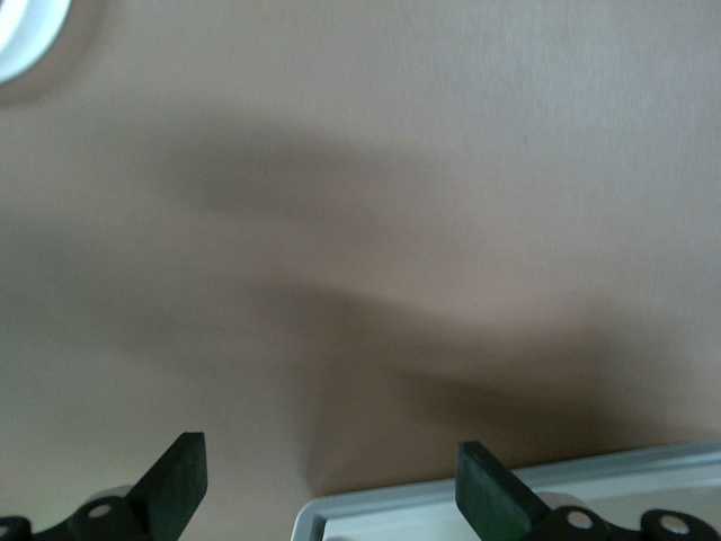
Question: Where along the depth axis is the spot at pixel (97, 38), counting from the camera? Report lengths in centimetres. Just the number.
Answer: 20.0

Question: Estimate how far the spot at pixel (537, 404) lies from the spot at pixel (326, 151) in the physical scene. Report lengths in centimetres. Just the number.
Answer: 18.8

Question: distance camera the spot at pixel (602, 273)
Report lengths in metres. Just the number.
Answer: 0.226

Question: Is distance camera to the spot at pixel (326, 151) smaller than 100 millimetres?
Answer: no

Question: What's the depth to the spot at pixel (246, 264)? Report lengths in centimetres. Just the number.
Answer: 23.8

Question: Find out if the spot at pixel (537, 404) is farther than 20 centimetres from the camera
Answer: yes

